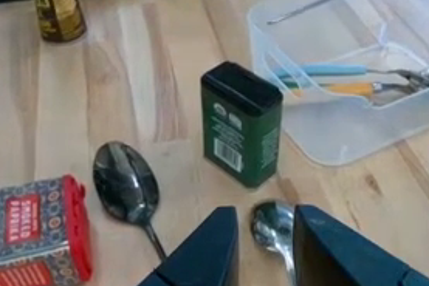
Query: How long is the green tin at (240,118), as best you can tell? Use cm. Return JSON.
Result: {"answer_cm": 8.8}
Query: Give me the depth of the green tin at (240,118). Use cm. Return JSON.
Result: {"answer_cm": 34.6}
